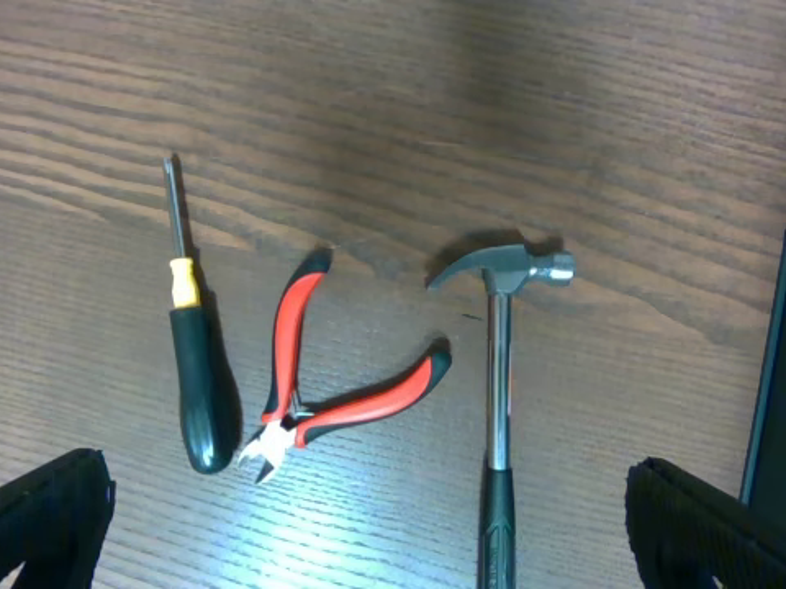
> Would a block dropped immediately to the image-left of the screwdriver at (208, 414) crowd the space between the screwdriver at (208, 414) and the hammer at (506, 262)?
No.
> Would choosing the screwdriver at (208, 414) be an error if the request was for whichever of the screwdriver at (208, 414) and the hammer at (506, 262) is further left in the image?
No.
